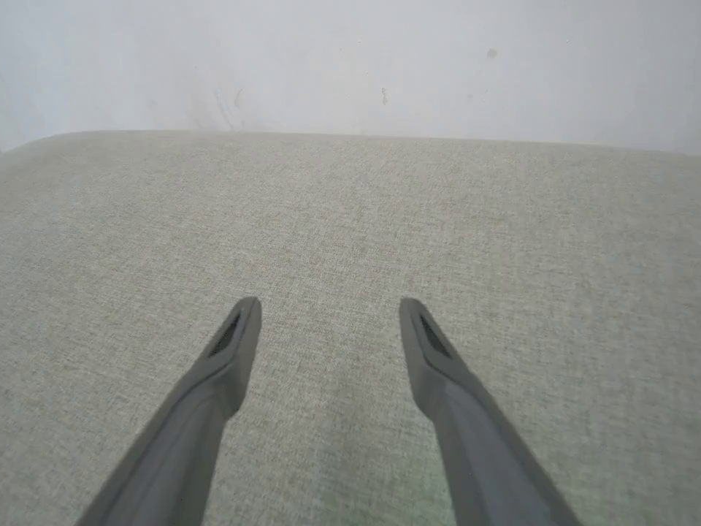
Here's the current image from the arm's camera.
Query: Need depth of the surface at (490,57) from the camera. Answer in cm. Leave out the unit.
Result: 39.9
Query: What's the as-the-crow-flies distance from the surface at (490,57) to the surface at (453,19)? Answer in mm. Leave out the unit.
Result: 57
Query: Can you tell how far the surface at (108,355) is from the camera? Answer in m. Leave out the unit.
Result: 0.150
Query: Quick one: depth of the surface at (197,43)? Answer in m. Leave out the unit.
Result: 0.490
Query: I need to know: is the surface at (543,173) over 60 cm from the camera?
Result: no
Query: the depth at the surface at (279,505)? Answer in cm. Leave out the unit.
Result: 10.8
